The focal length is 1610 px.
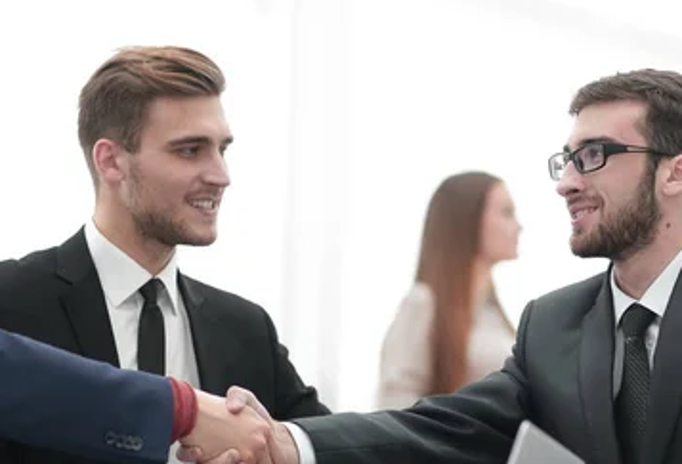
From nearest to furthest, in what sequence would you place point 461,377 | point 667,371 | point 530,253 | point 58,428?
point 58,428
point 667,371
point 461,377
point 530,253

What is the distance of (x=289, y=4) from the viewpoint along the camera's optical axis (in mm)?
5345

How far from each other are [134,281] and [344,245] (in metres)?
2.33

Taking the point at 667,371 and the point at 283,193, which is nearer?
the point at 667,371

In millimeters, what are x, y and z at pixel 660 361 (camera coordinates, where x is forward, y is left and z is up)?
(2845, -560, -229)

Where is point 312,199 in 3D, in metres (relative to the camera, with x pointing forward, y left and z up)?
(5.27, 0.09, 0.11)

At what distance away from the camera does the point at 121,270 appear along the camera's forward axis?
3.09 meters

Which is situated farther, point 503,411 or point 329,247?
point 329,247

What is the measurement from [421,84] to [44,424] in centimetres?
377

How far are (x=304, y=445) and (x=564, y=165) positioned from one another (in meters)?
0.82

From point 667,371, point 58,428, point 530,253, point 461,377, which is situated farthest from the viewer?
point 530,253

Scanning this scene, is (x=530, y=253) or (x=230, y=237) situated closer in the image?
(x=230, y=237)

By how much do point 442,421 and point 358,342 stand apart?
2464mm

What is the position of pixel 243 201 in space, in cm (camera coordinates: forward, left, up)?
(521, 32, 10)

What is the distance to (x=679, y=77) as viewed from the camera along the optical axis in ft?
10.7

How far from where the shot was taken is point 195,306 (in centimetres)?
314

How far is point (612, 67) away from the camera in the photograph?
668 centimetres

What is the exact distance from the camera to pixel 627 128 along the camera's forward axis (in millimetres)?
3173

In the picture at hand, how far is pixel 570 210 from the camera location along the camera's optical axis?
3214 mm

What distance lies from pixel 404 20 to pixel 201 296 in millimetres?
2850

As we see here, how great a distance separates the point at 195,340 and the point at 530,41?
359 cm

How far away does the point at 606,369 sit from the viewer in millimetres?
2895

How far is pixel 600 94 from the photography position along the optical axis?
10.5 feet
